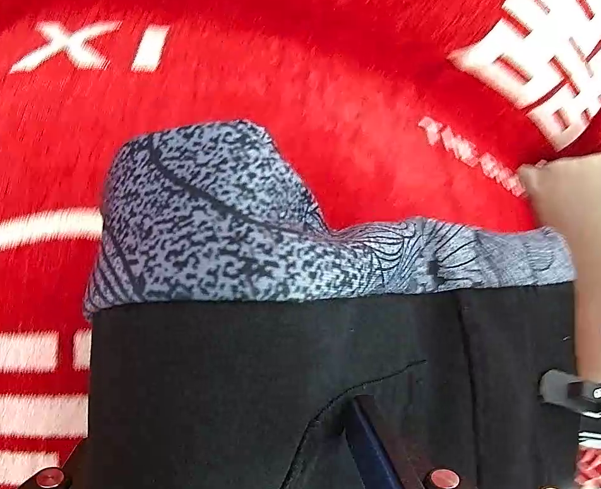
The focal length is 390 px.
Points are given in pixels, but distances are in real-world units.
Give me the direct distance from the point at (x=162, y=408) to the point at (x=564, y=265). Approximately 236 millimetres
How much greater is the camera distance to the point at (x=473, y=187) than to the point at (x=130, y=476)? Approximately 315 millimetres
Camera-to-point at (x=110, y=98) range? Approximately 205 millimetres
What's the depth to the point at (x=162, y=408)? Approximately 77 millimetres
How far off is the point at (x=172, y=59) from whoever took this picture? Approximately 237 millimetres
